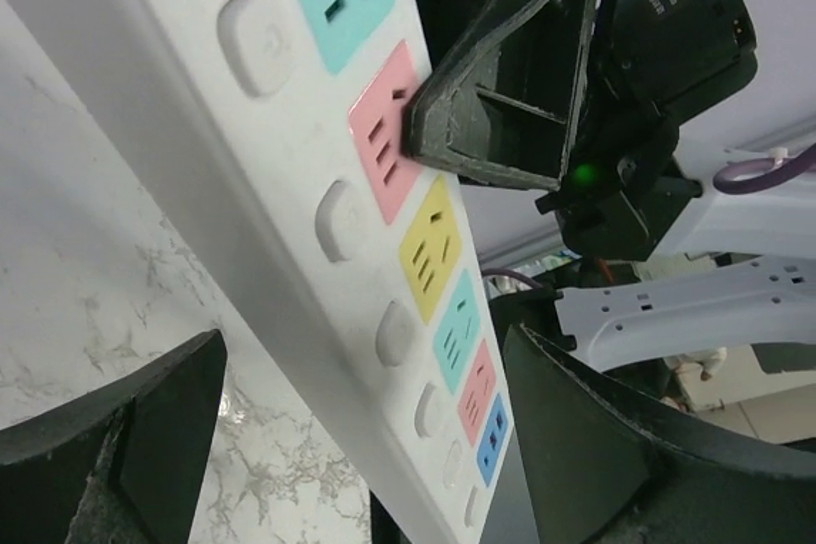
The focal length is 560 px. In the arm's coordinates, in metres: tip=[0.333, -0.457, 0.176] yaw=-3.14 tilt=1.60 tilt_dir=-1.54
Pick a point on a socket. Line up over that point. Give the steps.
Socket: at (375, 117)
Where the gripper would land: (362, 338)
Error right in the picture ≈ -0.038 m (measured in the arm's xy plane; from this camera angle, the point appears right of the landing spot)
Error up in the picture ≈ 0.028 m
Picture right, in the arm's axes = (cos(yaw), sin(yaw)) = (cos(-3.14), sin(-3.14)) = (-1.000, -0.002)
Picture up, in the arm's axes = (-sin(yaw), cos(yaw)) = (0.002, -1.000)
Move = error right * picture right + error up * picture up = -0.038 * (-1.000, -0.002) + 0.028 * (0.002, -1.000) = (0.038, -0.028) m
Target = tip + move = (0.333, -0.457) + (0.038, -0.028) = (0.371, -0.485) m
Length of the move = sqrt(0.038^2 + (-0.028)^2) = 0.047 m
Lined up before the move (within 0.02 m)? 0.047 >= 0.02, so no
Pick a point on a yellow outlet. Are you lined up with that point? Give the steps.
Yellow outlet: at (432, 245)
Where the gripper would land: (362, 338)
Error right in the picture ≈ 0.008 m
Error up in the picture ≈ 0.029 m
Picture right, in the arm's axes = (cos(yaw), sin(yaw)) = (cos(-3.14), sin(-3.14)) = (-1.000, -0.002)
Picture up, in the arm's axes = (-sin(yaw), cos(yaw)) = (0.002, -1.000)
Move = error right * picture right + error up * picture up = 0.008 * (-1.000, -0.002) + 0.029 * (0.002, -1.000) = (-0.008, -0.029) m
Target = tip + move = (0.333, -0.457) + (-0.008, -0.029) = (0.325, -0.486) m
Length of the move = sqrt((-0.008)^2 + (-0.029)^2) = 0.030 m
Lined up (within 0.02 m)? 0.030 >= 0.02, so no
